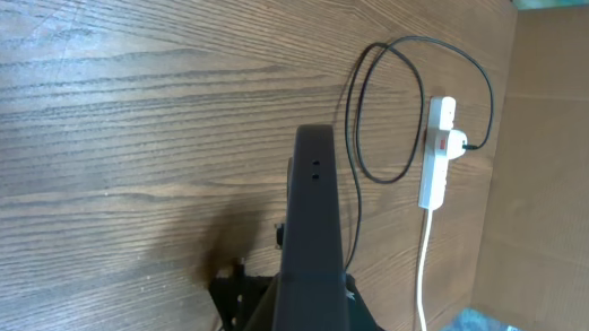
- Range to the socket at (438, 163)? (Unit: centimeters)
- 64.8 centimeters
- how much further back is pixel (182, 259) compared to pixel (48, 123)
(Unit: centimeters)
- 9.1 centimeters
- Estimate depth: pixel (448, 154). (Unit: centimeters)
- 61.2 centimeters
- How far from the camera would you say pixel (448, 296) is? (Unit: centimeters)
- 86.6 centimeters
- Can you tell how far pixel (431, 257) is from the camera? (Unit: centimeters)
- 75.7 centimeters
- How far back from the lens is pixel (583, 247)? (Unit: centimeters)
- 79.3 centimeters
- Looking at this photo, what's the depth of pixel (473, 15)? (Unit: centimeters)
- 70.1 centimeters
